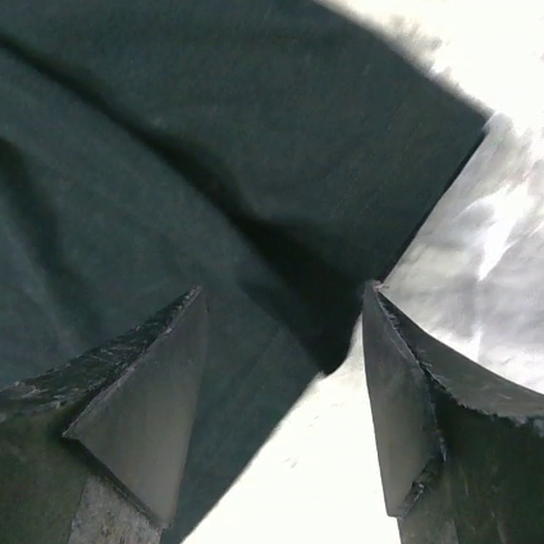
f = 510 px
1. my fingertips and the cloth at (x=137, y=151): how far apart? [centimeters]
6.5 cm
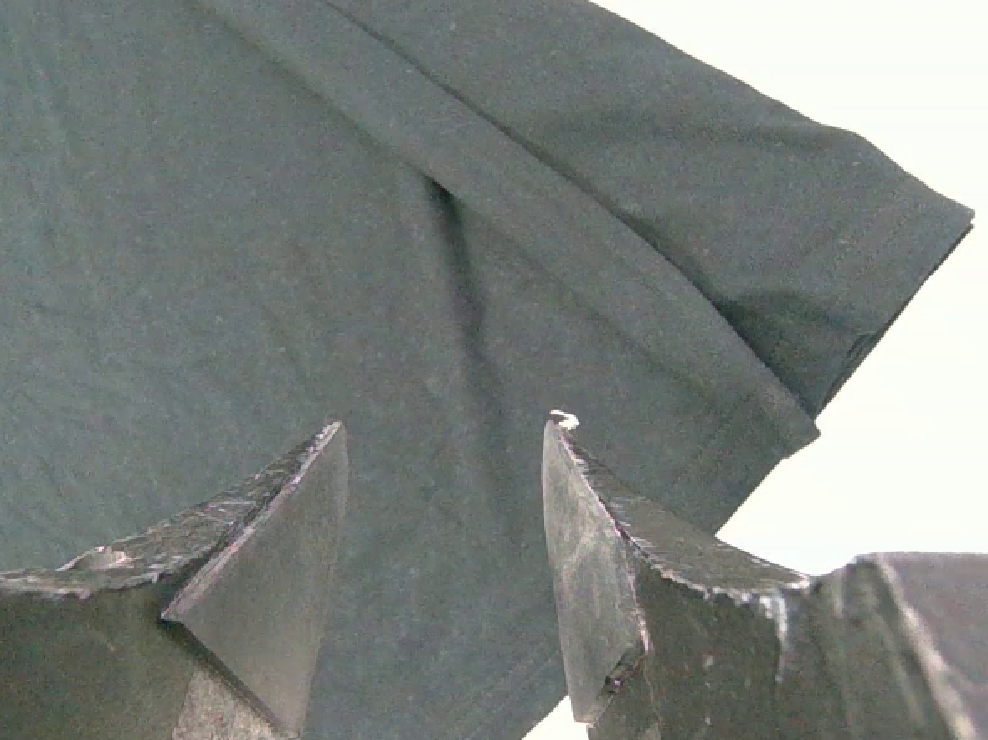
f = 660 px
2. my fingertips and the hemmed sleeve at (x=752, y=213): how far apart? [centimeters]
14.1 cm
